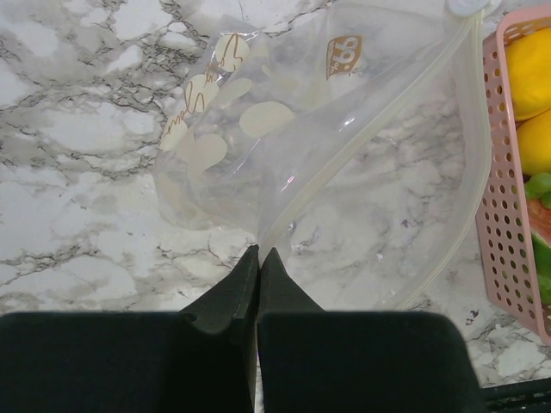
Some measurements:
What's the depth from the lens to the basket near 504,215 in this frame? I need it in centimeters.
The camera is 32.0 cm from the basket near 504,215.

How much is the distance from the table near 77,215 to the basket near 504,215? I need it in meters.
My estimate is 0.427 m.

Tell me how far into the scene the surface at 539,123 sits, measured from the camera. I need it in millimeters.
323 mm from the camera.

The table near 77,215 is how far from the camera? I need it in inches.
The camera is 13.8 in from the table near 77,215.

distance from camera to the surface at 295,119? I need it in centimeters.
Approximately 34.5 cm.

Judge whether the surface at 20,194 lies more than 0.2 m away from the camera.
yep

